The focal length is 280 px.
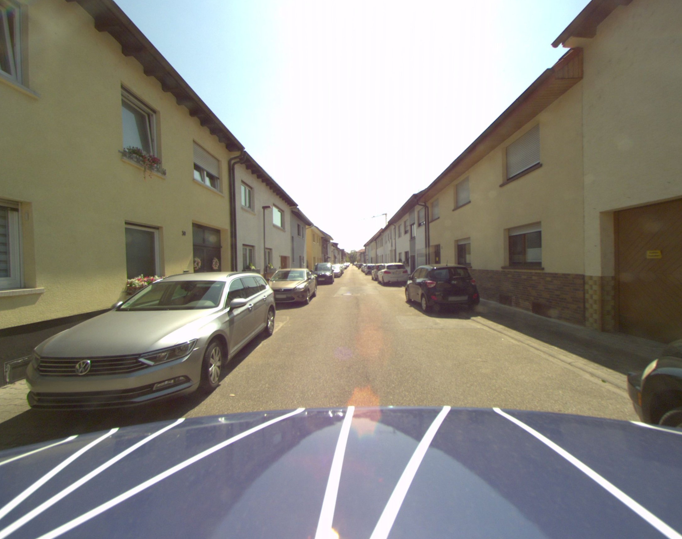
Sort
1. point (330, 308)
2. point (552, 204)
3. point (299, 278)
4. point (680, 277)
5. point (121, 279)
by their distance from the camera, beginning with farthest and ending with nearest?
point (299, 278), point (330, 308), point (552, 204), point (121, 279), point (680, 277)

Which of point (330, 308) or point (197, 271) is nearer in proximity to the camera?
point (197, 271)

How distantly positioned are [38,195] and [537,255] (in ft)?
35.5

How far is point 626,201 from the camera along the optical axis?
497 cm

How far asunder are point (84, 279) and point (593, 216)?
9.89 meters

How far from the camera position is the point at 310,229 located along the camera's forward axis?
3199 centimetres

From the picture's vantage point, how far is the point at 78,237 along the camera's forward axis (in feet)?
16.6

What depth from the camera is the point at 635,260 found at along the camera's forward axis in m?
5.12

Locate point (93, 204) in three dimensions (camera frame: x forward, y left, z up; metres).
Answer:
(5.33, 4.51, 1.18)

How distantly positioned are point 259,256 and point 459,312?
978 centimetres

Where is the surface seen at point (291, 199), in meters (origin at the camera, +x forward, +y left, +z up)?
(19.10, 3.31, 4.69)

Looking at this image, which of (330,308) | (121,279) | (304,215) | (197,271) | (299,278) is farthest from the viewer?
(304,215)

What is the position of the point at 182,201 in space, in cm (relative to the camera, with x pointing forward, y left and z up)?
(806, 440, 189)

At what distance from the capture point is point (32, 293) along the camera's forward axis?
4.34m

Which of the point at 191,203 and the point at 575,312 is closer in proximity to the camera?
the point at 575,312

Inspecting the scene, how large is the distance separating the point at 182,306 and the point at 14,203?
102 inches

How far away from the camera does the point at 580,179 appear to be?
19.7 feet

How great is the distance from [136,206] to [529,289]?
10135 millimetres

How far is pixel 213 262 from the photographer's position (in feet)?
33.4

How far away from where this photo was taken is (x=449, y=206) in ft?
46.6

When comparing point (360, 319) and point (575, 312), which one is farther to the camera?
point (360, 319)

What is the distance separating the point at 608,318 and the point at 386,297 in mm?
8555

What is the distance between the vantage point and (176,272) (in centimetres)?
777
